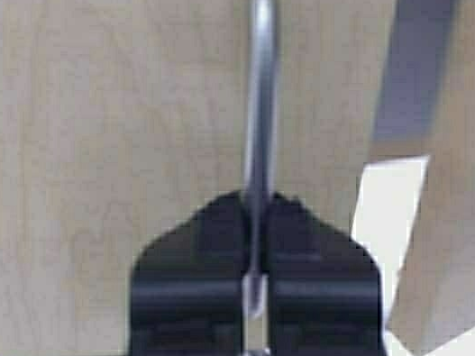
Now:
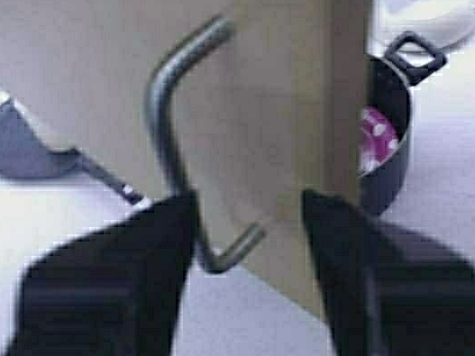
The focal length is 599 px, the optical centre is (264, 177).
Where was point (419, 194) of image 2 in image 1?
out of view
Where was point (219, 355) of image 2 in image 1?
out of view
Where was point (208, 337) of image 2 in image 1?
out of view
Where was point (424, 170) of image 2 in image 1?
out of view
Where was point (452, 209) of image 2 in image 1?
out of view
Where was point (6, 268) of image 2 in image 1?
out of view
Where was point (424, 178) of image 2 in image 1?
out of view
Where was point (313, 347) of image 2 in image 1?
out of view
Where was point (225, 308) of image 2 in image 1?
out of view
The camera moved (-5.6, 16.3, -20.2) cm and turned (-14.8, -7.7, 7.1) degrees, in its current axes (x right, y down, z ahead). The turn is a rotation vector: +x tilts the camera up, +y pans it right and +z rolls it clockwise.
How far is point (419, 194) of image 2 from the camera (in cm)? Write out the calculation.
Match in image 1: out of view, so can't triangulate
Depth ≈ 61.1 cm
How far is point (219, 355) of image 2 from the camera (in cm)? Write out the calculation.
Match in image 1: out of view, so can't triangulate
Depth ≈ 53.5 cm
